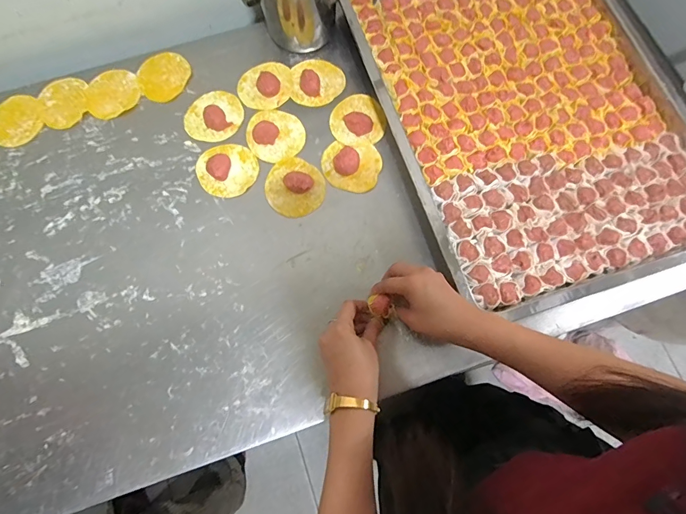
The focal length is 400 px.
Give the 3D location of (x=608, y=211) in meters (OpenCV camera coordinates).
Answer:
(0.340, -0.059, 0.510)

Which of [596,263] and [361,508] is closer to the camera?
[361,508]

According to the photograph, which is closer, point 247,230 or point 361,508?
point 361,508

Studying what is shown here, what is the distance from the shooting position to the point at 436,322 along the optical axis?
0.416 metres

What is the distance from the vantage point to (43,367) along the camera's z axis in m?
0.480

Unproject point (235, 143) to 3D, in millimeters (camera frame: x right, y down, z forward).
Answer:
(-155, -165, 574)

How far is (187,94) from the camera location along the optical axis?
0.594 metres

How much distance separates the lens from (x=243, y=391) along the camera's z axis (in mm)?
479

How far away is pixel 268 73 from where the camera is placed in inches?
23.43

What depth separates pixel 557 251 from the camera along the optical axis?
49.7 centimetres

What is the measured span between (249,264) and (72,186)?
27.6 centimetres

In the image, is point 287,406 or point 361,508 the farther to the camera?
point 287,406

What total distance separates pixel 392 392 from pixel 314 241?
215 mm

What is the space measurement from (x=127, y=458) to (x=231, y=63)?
1.823 ft

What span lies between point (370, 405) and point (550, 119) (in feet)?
1.472

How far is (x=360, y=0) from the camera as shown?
23.78 inches

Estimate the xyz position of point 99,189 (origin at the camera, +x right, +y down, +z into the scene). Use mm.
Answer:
(-338, -94, 553)

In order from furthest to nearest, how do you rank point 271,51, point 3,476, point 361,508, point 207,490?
1. point 207,490
2. point 271,51
3. point 3,476
4. point 361,508

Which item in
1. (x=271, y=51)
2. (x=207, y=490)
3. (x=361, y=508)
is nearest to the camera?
(x=361, y=508)

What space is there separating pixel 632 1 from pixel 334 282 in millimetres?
705

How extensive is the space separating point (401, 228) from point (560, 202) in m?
0.204

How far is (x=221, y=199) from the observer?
54.7 centimetres

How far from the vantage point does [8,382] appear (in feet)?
1.558
